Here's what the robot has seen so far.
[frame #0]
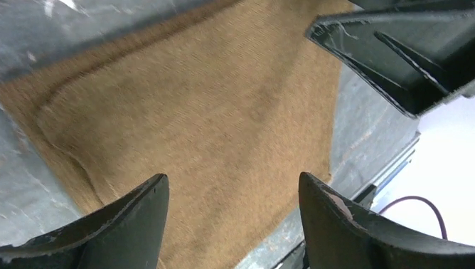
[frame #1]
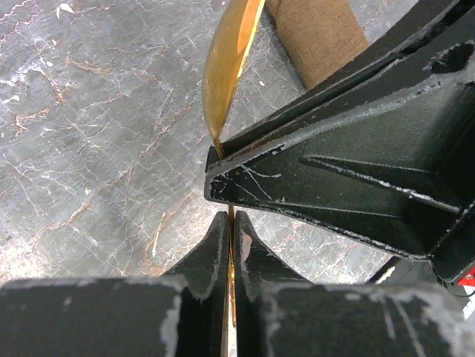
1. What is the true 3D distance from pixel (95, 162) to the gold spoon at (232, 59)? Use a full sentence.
distance from pixel (95, 162) to the gold spoon at (232, 59) is roughly 16.0 cm
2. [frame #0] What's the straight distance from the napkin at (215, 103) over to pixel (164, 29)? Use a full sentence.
Between the napkin at (215, 103) and pixel (164, 29), the distance is 6.0 cm.
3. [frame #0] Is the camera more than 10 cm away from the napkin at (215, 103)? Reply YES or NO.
YES.
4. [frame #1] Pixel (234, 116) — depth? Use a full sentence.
From where the picture was taken, pixel (234, 116) is about 27.2 cm away.
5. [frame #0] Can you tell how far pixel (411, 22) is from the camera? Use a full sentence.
Relative to the camera, pixel (411, 22) sits at a depth of 14.9 cm.
